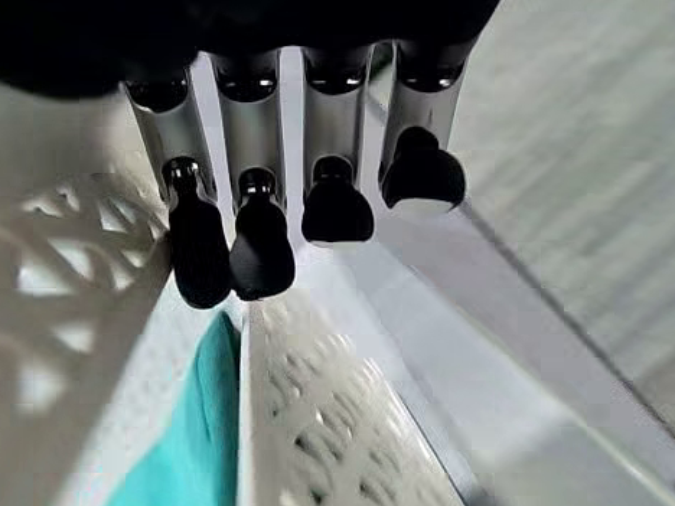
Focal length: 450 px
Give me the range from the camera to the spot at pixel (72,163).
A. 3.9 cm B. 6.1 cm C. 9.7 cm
C
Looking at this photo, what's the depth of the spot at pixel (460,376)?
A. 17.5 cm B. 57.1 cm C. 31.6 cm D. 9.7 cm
A
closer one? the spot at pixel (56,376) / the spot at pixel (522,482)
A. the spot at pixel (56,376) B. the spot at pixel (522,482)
A
